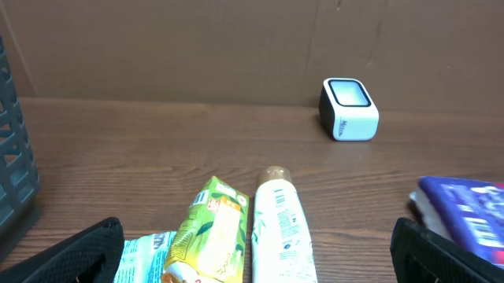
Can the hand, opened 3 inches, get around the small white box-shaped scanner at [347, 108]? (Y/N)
N
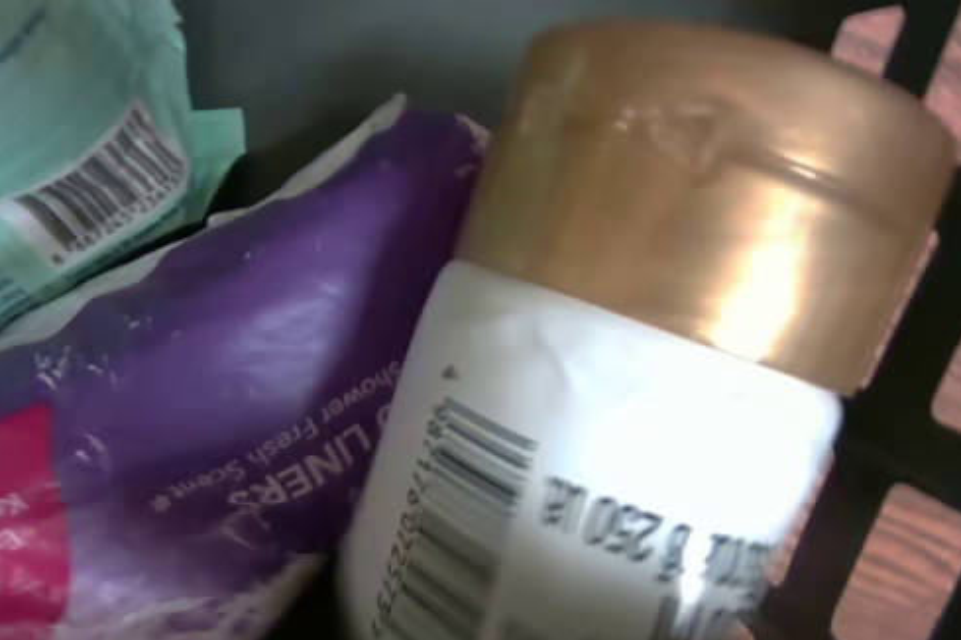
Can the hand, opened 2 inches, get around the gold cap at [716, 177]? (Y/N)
Y
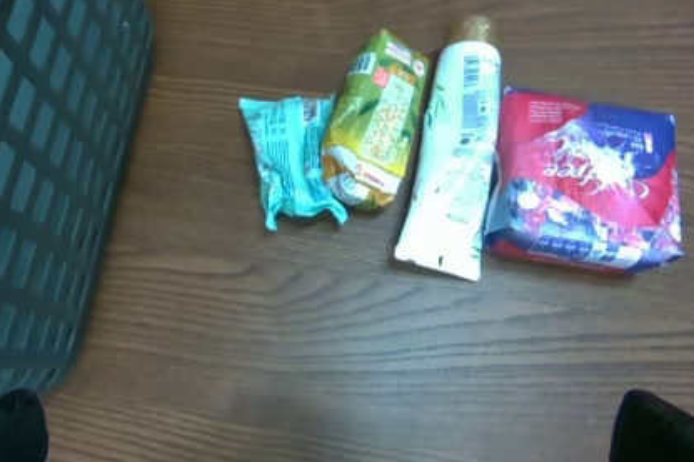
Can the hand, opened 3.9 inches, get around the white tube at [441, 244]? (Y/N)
Y
